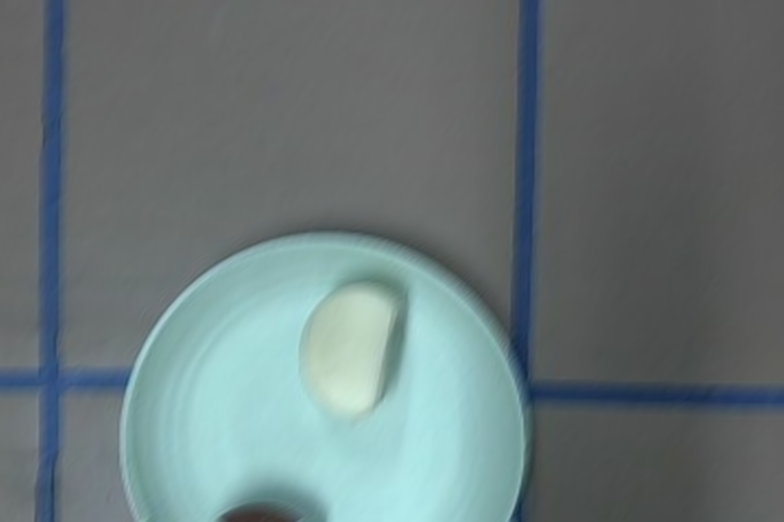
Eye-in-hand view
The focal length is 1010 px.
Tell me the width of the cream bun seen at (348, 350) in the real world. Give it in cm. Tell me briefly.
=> 4.2 centimetres, roughly.
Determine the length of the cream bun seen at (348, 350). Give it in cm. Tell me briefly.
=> close to 6.2 centimetres
